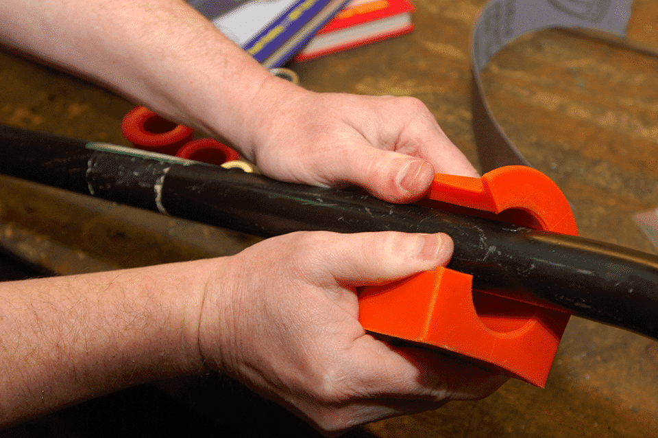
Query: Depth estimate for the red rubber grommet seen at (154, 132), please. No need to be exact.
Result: about 41 centimetres
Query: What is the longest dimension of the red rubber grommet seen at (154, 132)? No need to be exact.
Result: about 4 centimetres
